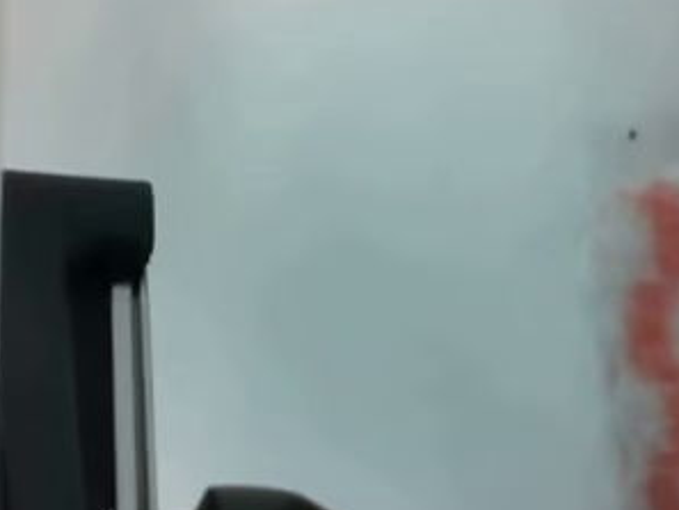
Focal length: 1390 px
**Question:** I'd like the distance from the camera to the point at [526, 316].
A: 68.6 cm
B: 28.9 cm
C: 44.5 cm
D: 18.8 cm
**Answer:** D

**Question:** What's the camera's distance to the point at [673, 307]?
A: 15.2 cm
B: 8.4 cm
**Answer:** A

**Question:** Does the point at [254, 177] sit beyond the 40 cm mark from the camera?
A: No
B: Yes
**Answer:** A

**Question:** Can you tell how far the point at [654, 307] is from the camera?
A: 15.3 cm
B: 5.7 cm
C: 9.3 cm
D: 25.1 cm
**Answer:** A

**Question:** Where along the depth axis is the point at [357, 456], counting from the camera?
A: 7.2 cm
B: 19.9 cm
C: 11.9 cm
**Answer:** B

